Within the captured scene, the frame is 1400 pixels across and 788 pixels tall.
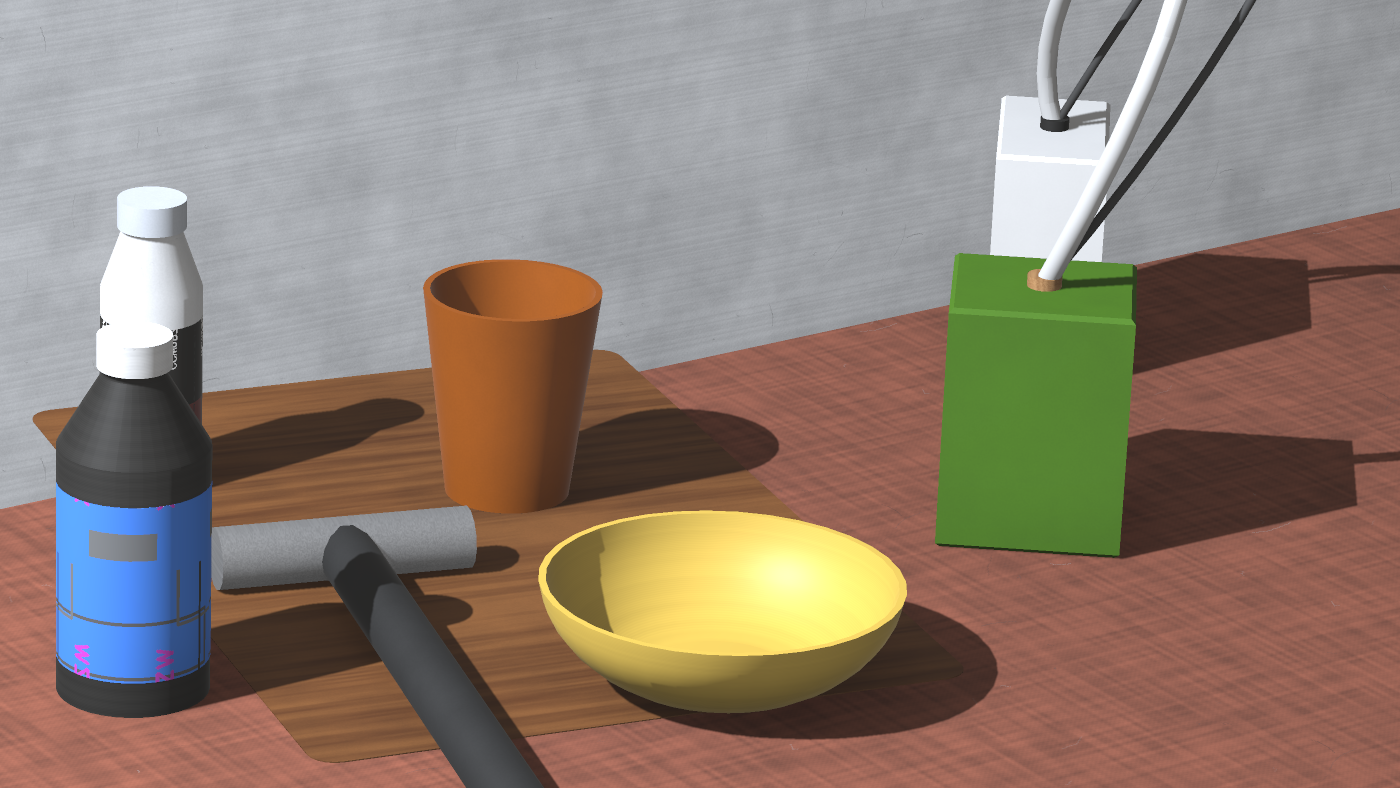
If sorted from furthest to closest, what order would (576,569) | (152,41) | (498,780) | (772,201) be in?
(772,201) → (152,41) → (576,569) → (498,780)

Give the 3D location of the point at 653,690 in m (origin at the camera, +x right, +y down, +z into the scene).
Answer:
(-0.018, 0.118, 2.261)

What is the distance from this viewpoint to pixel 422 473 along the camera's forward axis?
251.7 cm

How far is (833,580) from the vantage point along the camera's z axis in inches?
92.76

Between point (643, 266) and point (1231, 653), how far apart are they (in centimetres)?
78.1

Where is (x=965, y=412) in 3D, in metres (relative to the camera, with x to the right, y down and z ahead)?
(0.114, 0.008, 2.440)

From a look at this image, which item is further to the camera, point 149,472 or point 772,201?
point 772,201

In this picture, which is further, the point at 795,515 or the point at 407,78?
the point at 407,78

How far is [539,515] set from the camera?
2478mm

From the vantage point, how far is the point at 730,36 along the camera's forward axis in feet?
10.077

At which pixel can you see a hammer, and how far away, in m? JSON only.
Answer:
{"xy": [388, 614], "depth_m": 2.311}

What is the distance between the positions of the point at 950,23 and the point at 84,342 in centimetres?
55.8

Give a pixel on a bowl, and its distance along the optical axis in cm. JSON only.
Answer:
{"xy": [721, 607], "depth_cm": 236.5}

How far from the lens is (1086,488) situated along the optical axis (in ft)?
8.031

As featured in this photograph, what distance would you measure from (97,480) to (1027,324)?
42.7 cm

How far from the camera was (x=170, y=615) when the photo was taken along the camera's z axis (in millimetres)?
2254

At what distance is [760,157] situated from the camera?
3.111 m

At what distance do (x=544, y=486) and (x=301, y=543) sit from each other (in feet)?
0.457

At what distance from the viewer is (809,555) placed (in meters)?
2.365
